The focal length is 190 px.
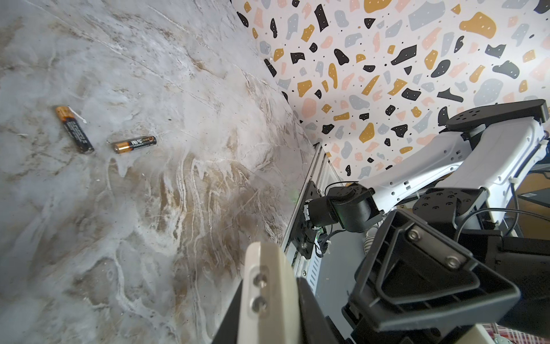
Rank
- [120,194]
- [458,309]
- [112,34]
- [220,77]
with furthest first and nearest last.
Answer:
1. [220,77]
2. [112,34]
3. [120,194]
4. [458,309]

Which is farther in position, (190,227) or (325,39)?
(325,39)

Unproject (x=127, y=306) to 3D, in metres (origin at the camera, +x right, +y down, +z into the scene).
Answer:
(-0.133, 0.109, 0.178)

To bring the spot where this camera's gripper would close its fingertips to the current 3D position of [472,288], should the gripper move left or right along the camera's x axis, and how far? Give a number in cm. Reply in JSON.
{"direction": "right", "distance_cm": 10.1}

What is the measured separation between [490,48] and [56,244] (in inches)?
32.81

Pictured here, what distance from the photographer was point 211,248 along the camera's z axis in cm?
25.9

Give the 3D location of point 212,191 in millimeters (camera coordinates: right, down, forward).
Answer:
(-88, 16, 288)

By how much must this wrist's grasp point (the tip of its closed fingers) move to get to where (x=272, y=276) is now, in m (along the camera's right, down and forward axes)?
(0.001, -0.019, -0.024)

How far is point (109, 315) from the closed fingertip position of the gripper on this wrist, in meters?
0.169

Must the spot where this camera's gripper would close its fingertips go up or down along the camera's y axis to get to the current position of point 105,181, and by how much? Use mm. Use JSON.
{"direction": "up", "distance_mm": 51}

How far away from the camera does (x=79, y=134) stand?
18.2 centimetres

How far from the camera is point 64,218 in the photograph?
0.165 metres

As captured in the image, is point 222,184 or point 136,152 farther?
point 222,184

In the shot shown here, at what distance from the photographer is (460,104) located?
53.0cm

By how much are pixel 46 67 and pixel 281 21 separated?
21.73 inches

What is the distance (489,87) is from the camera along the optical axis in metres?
0.495

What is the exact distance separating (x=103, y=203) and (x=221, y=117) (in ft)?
0.720

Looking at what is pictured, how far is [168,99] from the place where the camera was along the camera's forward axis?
277 mm

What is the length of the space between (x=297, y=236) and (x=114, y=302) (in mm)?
301

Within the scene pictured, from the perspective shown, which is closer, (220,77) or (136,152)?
(136,152)

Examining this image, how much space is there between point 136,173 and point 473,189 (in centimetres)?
39.0

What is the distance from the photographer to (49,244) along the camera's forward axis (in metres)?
0.155

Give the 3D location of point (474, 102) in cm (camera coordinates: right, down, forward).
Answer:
(54.8, -19.8, 51.9)

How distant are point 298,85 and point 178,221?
21.94 inches

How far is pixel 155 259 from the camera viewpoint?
8.15 inches

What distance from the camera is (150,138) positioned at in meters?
0.232

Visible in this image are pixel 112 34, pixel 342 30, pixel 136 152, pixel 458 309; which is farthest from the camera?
pixel 342 30
